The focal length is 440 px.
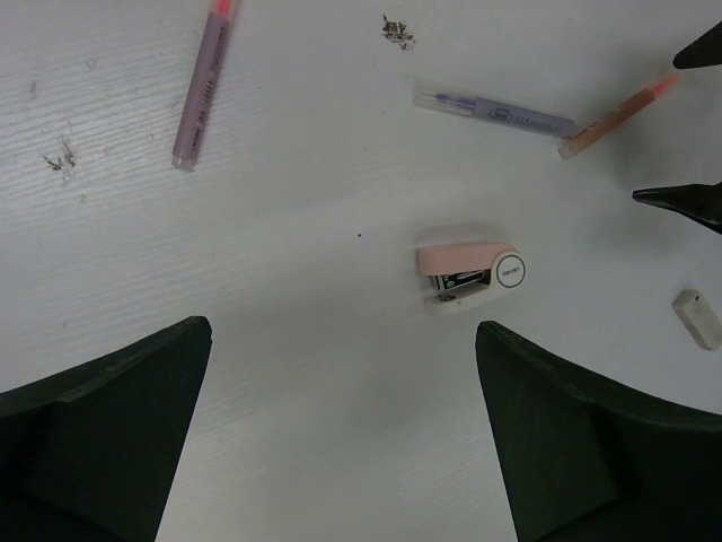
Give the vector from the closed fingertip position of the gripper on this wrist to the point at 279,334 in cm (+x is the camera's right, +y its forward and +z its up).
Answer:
(-4.1, 11.7, -1.8)

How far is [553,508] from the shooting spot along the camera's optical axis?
9.1 cm

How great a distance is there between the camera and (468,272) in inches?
10.77

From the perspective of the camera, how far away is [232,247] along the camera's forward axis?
0.830 ft

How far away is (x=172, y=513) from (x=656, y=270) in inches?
15.05

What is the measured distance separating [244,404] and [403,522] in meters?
0.145

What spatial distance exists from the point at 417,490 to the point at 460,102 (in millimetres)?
262

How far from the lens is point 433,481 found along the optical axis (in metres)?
0.310

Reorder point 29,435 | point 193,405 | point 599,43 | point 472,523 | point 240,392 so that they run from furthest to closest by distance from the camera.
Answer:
point 472,523 > point 599,43 > point 240,392 > point 193,405 > point 29,435

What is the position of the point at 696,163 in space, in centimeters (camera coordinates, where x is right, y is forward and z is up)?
(26.3, 33.7, 8.8)

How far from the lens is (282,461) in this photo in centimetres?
27.8

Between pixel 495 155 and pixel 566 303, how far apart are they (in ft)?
0.397

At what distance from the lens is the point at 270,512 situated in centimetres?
28.0

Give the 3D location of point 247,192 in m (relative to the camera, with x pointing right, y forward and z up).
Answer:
(-0.062, 0.251, 0.048)

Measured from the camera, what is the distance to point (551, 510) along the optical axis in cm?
9.2

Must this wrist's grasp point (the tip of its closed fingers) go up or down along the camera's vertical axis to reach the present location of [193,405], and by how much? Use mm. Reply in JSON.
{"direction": "down", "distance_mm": 23}

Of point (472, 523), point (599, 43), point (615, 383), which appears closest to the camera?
point (615, 383)

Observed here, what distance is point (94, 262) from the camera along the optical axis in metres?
0.234

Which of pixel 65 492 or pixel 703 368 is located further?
pixel 703 368

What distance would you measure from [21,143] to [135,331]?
110 millimetres

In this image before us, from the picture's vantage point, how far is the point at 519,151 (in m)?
0.294

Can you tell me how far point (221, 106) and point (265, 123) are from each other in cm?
2.5

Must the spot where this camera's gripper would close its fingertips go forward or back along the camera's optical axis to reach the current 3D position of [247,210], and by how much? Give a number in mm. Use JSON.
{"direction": "forward", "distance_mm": 103}

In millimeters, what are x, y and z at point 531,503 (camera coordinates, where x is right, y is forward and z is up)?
(41, 102, -53)

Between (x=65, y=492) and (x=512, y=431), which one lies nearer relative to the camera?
(x=65, y=492)

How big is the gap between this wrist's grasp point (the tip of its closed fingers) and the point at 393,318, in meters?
0.139

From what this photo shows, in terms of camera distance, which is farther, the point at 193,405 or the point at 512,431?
the point at 193,405
